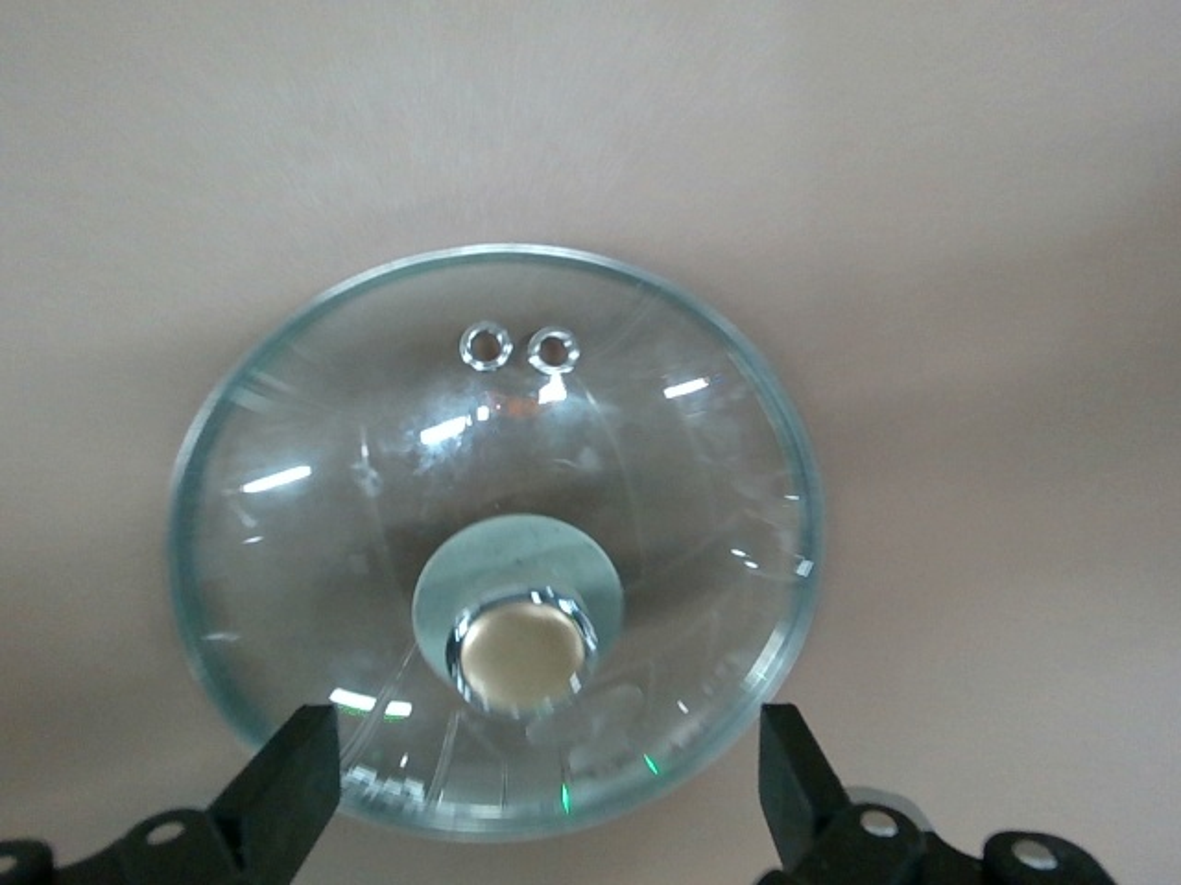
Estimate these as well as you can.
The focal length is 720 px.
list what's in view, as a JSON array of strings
["round clear glass lid with a central knob", "two small metal-rimmed holes", "two black gripper fingers", "plain beige-grey surface"]
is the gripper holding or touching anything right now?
The jaws are open with nothing clamped between them, though their tips overlap the near edge of the glass lid in view, so contact can't be ruled out.
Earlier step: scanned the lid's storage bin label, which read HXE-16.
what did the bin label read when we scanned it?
The bin label read HXE-16.
How far is the knob @ x=526, y=657 from where the picture was taken?
215 millimeters
Judging by the image, how wide do you think the knob @ x=526, y=657 is?
45 millimeters
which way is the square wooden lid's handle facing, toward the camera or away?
The handle faces the camera, but the lid is round and made of clear glass, not square and wooden.
